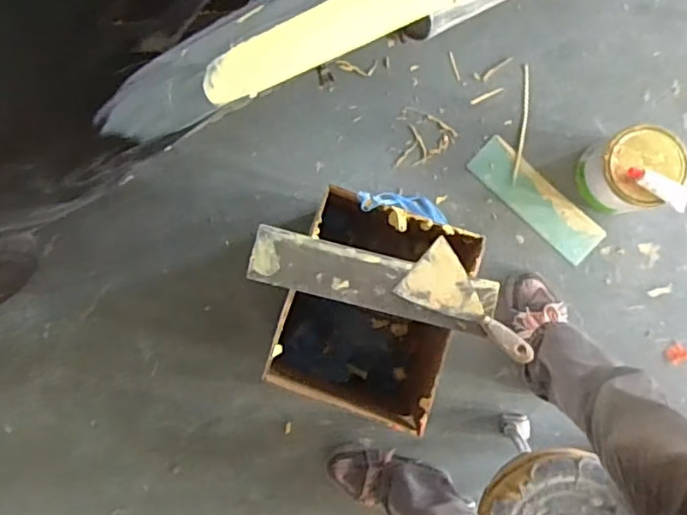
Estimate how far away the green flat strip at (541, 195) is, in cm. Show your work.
Edges: (479, 149), (591, 250)
Physical size parallel to the image plane ≈ 32.9 cm
Size in pixels = sqrt((591 - 479)^2 + (250 - 149)^2) = 151 px
Focal length ≈ 600 px
Distance from the camera = focal length * physical size / size in pixels = 600 * 32.9 / 151 = 130.7 cm
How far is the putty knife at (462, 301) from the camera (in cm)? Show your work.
Edges: (416, 262), (530, 361)
Physical size parallel to the image plane ≈ 23.4 cm
Size in pixels = sqrt((530 - 416)^2 + (361 - 262)^2) = 151 px
Distance from the camera = focal length * physical size / size in pixels = 600 * 23.4 / 151 = 93.0 cm
